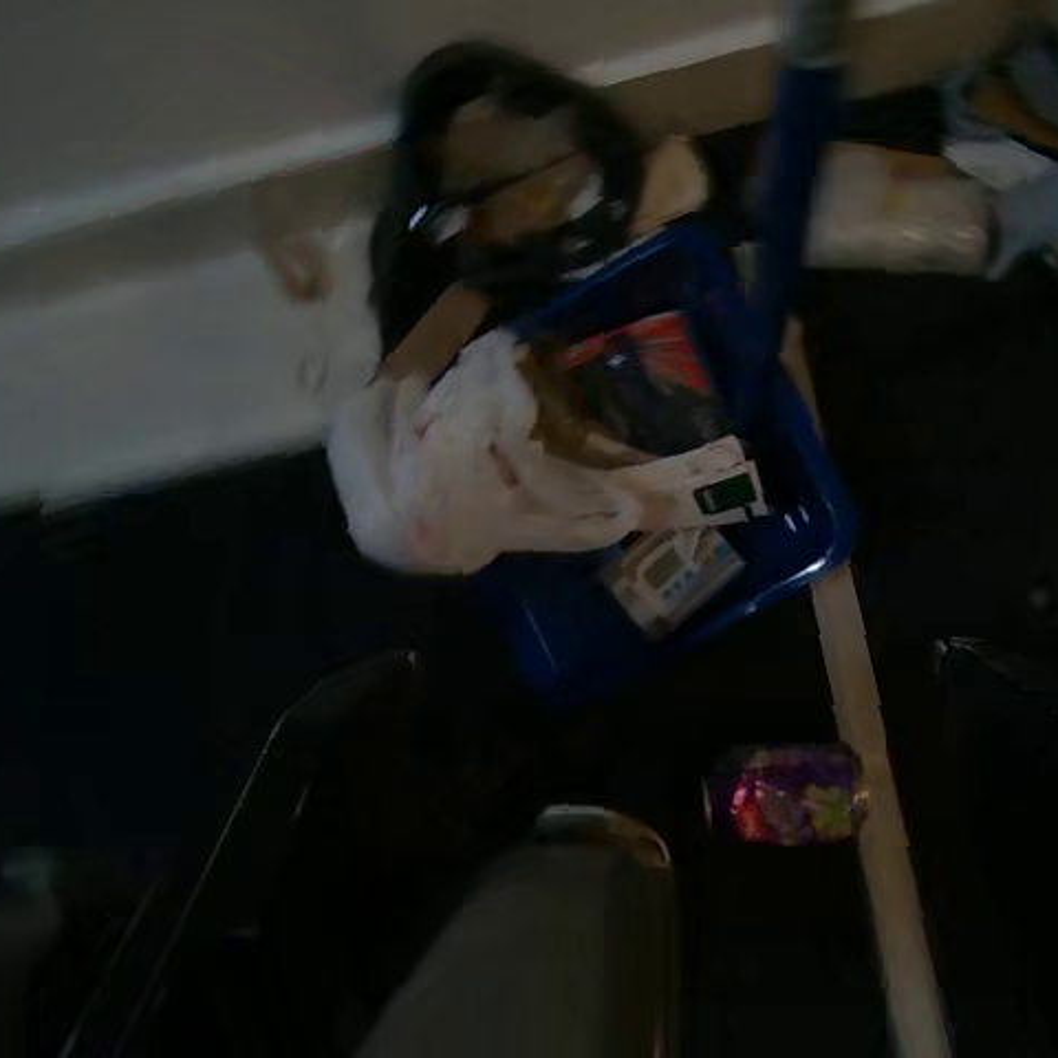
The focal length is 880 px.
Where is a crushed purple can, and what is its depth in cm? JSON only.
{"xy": [772, 794], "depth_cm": 57.6}
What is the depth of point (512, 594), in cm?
70.2
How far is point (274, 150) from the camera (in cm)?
65.0
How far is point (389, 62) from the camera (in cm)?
57.7
